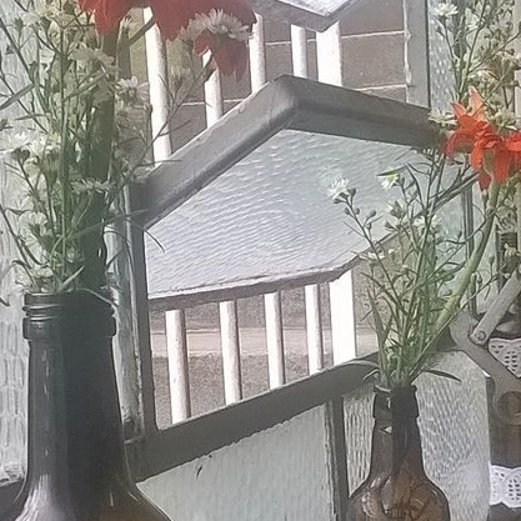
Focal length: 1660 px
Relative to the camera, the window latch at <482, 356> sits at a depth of 109.8 cm.
